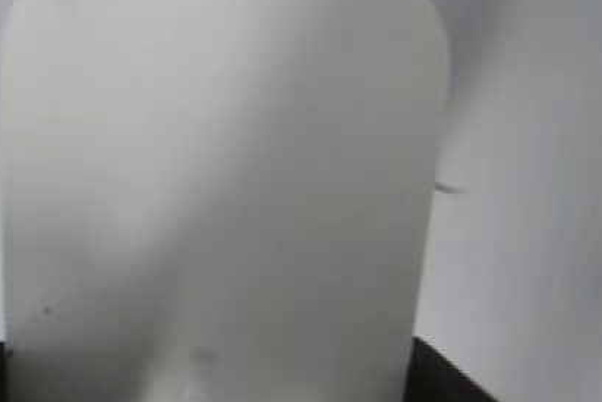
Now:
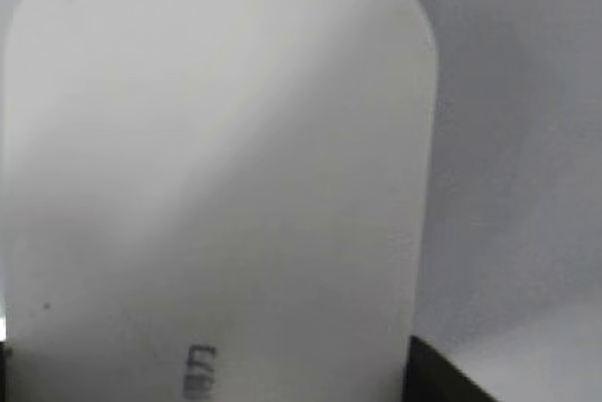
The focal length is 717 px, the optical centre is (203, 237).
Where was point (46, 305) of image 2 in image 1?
moved
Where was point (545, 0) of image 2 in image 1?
out of view
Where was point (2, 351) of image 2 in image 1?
on the gripper
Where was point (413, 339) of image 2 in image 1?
on the gripper
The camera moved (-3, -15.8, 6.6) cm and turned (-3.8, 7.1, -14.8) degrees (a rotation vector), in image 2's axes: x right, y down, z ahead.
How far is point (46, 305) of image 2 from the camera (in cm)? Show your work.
Match in image 1: it moved, so can't triangulate
Estimated depth ≈ 11.2 cm
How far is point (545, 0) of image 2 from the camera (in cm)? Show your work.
Match in image 1: out of view, so can't triangulate
Estimated depth ≈ 12.7 cm
